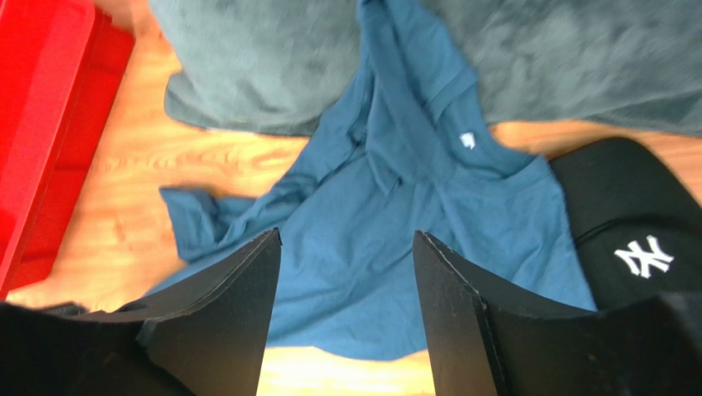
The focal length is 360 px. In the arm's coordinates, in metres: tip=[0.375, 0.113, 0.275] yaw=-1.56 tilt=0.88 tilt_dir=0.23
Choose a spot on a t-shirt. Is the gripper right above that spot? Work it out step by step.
T-shirt: pixel (403, 168)
Spot straight below the gripper: (406, 204)
Gap right in the image: about 0.000 m
Gap up in the image: about 0.039 m
Image right, in the arm's axes = (cos(yaw), sin(yaw)) = (cos(-1.56), sin(-1.56)) = (0.011, -1.000)
Image up, in the arm's axes = (-sin(yaw), cos(yaw)) = (1.000, 0.011)
Move = gap right * image right + gap up * image up = 0.000 * (0.011, -1.000) + 0.039 * (1.000, 0.011) = (0.039, 0.000) m
New position = tip + move = (0.375, 0.113) + (0.039, 0.000) = (0.414, 0.113) m
Distance to move = sqrt(0.039^2 + 0.000^2) = 0.039 m
Lined up (within 0.02 m)? 0.039 >= 0.02, so no
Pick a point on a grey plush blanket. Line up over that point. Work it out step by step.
Grey plush blanket: pixel (593, 59)
Spot straight below the gripper: (406, 204)
Gap right in the image: about 0.150 m
Gap up in the image: about 0.116 m
Image right, in the arm's axes = (cos(yaw), sin(yaw)) = (cos(-1.56), sin(-1.56)) = (0.011, -1.000)
Image up, in the arm's axes = (-sin(yaw), cos(yaw)) = (1.000, 0.011)
Move = gap right * image right + gap up * image up = 0.150 * (0.011, -1.000) + 0.116 * (1.000, 0.011) = (0.118, -0.149) m
New position = tip + move = (0.375, 0.113) + (0.118, -0.149) = (0.493, -0.036) m
Distance to move = sqrt(0.118^2 + (-0.149)^2) = 0.190 m
Lined up before moving (within 0.02 m)? 0.190 >= 0.02, so no
